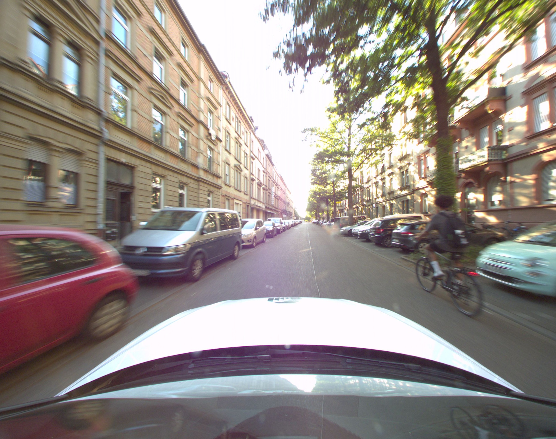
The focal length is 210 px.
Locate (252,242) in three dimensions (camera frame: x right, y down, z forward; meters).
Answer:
(-1.60, 1.33, 11.51)

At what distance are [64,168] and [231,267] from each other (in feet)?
22.1

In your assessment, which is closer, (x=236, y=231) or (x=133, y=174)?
(x=236, y=231)

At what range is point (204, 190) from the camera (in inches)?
659

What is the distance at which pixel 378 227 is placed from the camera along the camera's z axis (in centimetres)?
1158

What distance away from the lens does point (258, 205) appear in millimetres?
35553

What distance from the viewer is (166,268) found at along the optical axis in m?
4.68

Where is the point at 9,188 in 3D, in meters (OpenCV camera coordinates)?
(-7.49, -0.80, 5.71)

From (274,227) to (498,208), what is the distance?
50.1 ft

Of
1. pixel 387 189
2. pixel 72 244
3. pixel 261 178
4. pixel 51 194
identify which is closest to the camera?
pixel 72 244

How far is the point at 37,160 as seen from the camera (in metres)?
6.53

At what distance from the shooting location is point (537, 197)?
1053 centimetres

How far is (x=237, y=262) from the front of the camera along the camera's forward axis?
7.68m

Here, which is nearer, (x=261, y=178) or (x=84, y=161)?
(x=84, y=161)

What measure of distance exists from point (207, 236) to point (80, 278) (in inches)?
134

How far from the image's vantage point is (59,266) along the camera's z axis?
2739mm

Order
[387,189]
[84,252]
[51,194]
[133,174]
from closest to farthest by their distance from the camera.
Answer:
[84,252] → [51,194] → [133,174] → [387,189]

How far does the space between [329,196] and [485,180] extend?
89.1 ft

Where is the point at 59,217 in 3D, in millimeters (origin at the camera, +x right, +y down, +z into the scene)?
(-7489, -22, 7018)

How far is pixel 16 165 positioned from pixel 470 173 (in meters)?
21.9

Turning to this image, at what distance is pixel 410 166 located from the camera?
23.1 meters

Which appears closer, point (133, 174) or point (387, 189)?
point (133, 174)

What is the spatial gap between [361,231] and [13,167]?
15.7 m
